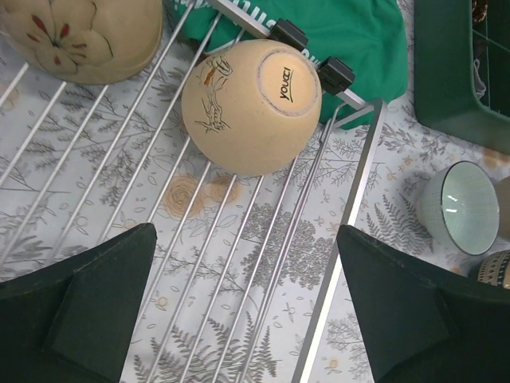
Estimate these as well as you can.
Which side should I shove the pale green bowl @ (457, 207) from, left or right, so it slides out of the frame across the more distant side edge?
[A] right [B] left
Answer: A
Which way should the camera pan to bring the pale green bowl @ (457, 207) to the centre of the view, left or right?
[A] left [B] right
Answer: B
